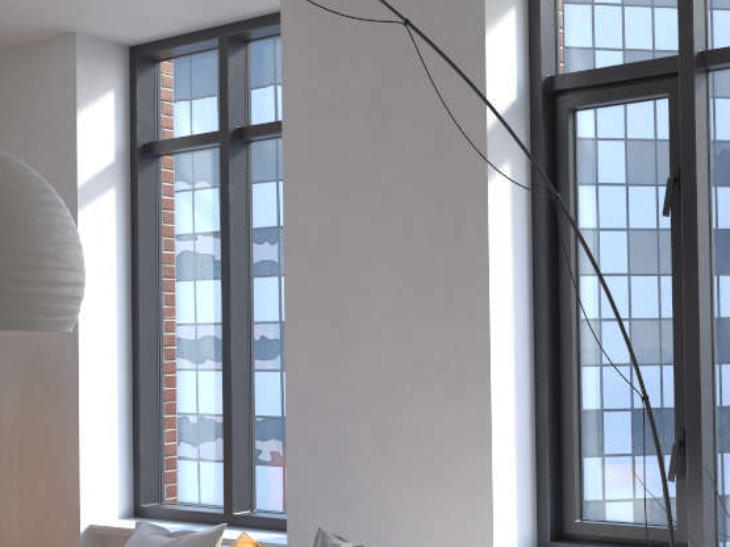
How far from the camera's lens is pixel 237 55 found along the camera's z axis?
5.71 m

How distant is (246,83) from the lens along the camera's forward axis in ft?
18.9

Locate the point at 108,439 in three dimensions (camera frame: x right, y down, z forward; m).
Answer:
(-1.27, 0.83, 5.80)

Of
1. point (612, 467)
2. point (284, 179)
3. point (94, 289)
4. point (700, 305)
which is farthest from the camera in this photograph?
point (94, 289)

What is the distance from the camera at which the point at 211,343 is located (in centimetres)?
581

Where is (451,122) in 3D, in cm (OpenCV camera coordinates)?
(33, -57, 448)

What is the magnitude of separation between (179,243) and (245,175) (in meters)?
0.55

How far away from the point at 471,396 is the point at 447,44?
135 cm

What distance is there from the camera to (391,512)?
455cm

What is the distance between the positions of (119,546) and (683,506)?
2.80 meters

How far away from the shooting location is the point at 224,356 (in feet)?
18.3

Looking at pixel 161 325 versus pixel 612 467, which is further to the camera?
pixel 161 325

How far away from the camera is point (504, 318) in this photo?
14.5 ft

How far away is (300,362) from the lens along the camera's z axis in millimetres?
4862

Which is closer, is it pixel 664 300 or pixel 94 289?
pixel 664 300

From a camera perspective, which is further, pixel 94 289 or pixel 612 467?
pixel 94 289

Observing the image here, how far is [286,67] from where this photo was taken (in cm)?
498

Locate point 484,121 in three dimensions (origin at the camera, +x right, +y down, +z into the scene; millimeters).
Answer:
(450, -568, 4394)

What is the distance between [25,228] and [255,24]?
10.8ft

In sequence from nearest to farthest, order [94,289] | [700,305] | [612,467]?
[700,305]
[612,467]
[94,289]

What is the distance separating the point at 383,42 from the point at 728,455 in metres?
2.08

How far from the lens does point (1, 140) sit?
6103 mm

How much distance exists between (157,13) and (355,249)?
164 centimetres
